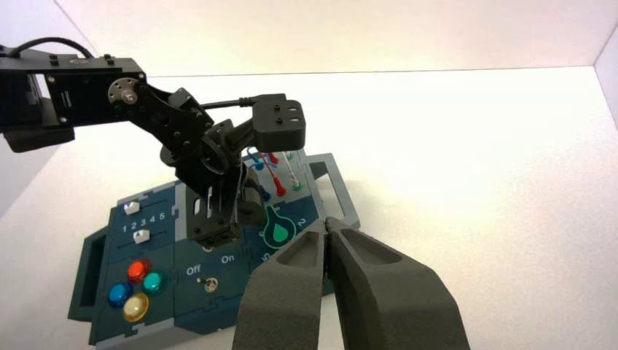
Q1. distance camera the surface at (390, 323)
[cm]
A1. 7.0 centimeters

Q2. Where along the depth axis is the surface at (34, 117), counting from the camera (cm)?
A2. 21.3 centimeters

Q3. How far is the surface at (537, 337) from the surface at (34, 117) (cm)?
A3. 52.5 centimeters

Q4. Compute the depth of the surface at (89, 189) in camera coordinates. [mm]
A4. 658 millimeters

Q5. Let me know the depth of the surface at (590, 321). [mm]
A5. 351 millimeters

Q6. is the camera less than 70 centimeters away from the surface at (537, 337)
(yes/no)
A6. Yes

